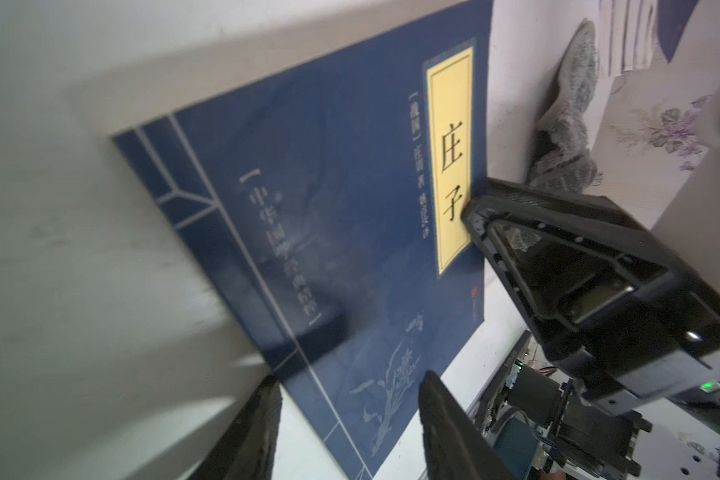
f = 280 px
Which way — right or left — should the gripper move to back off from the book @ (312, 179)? right
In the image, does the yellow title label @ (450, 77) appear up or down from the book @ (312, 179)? up
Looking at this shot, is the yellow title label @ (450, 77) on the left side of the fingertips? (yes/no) no
